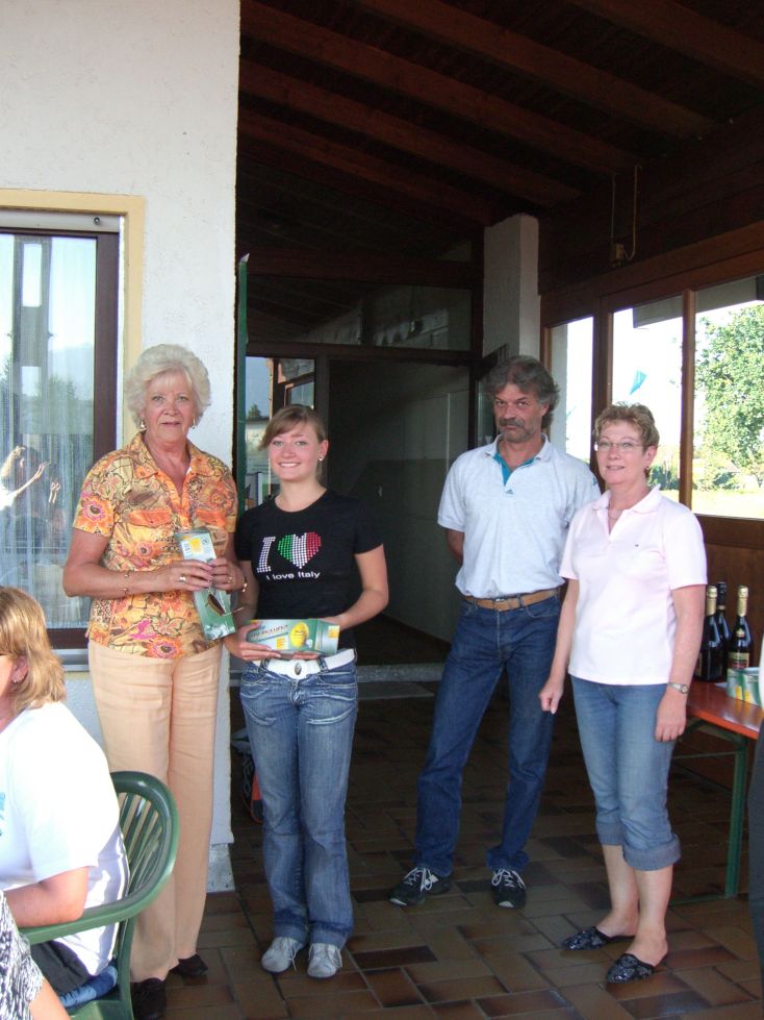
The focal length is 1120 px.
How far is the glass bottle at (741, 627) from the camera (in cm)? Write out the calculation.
Edge pixels: (745, 586), (738, 669)
Actual span ~ 27.6 cm
Span in the image = sqrt((745 - 738)**2 + (669 - 586)**2) = 83 px
Distance = focal length * actual span / span in the image = 1120 * 27.6 / 83 = 372.4 cm
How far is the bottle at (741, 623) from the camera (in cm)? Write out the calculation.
Edge pixels: (745, 586), (738, 669)
Actual span ~ 27.6 cm
Span in the image = sqrt((745 - 738)**2 + (669 - 586)**2) = 83 px
Distance = focal length * actual span / span in the image = 1120 * 27.6 / 83 = 372.4 cm
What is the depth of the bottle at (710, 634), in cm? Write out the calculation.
Edge pixels: (715, 586), (702, 682)
Actual span ~ 31.5 cm
Span in the image = sqrt((715 - 702)**2 + (682 - 586)**2) = 97 px
Distance = focal length * actual span / span in the image = 1120 * 31.5 / 97 = 363.7 cm
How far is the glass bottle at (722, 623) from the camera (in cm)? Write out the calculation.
Edge pixels: (718, 582), (725, 675)
Actual span ~ 30.8 cm
Span in the image = sqrt((725 - 718)**2 + (675 - 582)**2) = 93 px
Distance = focal length * actual span / span in the image = 1120 * 30.8 / 93 = 370.9 cm
